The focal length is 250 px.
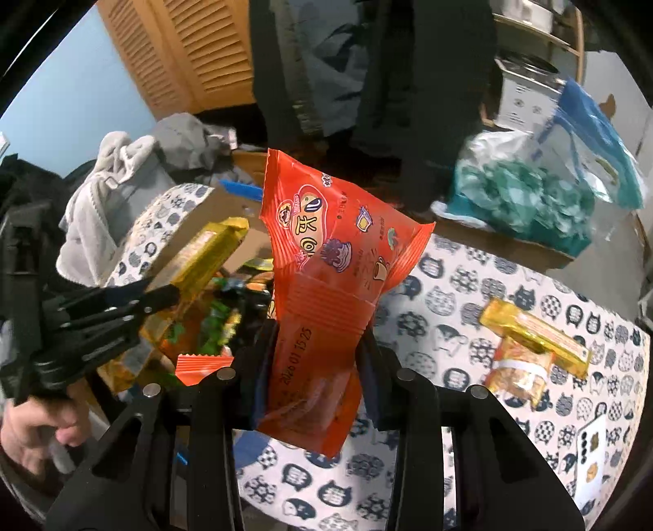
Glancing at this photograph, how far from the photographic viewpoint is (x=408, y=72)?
36.7 centimetres

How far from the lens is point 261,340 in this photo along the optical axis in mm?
95

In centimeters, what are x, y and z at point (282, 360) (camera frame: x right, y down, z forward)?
(-1.4, 3.9, 9.8)

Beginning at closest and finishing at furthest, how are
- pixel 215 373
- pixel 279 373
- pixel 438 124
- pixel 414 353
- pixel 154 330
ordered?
pixel 215 373 → pixel 279 373 → pixel 154 330 → pixel 414 353 → pixel 438 124

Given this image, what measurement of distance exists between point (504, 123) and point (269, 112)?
59.7 centimetres

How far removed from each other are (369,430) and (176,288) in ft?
0.792

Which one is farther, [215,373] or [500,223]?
[500,223]

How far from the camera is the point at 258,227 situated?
1.328ft

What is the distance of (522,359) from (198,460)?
0.984 feet

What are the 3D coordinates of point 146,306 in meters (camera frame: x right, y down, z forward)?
(-0.133, 0.033, 0.163)

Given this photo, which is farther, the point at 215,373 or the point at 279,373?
the point at 279,373

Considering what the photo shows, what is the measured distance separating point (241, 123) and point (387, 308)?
2.984 ft

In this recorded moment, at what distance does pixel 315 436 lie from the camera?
10.1cm

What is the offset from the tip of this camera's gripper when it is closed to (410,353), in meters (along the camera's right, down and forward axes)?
(0.107, 0.065, 0.131)

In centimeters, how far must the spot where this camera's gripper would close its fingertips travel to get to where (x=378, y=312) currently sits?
18.0

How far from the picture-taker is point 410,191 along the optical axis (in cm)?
40.9

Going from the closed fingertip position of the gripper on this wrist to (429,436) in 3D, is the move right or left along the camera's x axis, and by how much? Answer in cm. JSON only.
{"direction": "right", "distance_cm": 2.8}

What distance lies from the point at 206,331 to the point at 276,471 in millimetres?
191

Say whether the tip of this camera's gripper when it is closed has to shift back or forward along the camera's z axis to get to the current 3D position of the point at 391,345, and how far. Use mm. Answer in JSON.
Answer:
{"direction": "forward", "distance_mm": 137}

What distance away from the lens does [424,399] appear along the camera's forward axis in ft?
0.202

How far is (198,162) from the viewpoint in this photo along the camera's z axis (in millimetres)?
726

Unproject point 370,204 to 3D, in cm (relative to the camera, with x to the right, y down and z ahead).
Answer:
(2.4, -2.7, 10.9)

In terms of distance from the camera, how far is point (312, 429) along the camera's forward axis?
0.101 metres

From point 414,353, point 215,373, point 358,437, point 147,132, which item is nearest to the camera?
point 215,373

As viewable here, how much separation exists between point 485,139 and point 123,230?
2.689 ft

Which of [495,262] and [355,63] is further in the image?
[355,63]

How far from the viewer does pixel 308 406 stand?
0.328 ft
